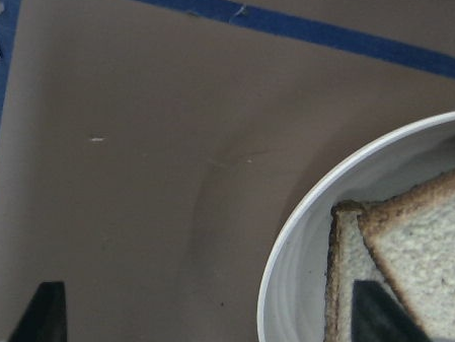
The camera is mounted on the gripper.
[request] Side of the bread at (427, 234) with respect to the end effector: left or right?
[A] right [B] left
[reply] [A]
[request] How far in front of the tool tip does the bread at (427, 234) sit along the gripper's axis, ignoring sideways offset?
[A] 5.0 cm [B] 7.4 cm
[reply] [A]
